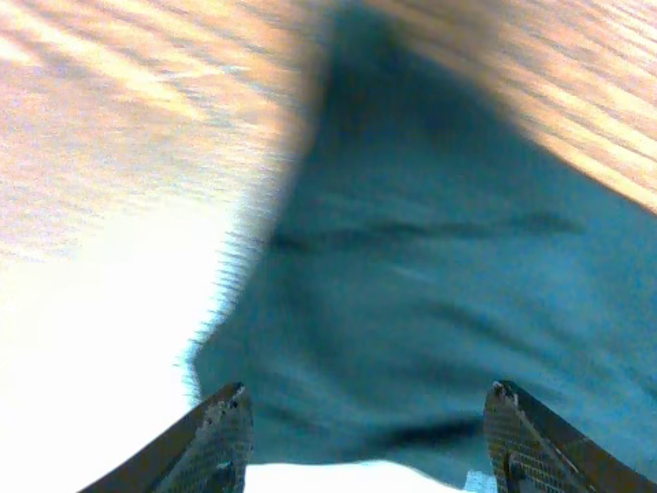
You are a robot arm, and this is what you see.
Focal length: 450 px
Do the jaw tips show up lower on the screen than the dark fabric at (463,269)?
yes
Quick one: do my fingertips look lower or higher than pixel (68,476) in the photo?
higher
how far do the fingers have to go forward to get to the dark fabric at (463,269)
4.1 in
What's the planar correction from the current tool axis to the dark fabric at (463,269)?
1.7 in to the right, 0.9 in down
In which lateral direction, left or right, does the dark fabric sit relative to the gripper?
right
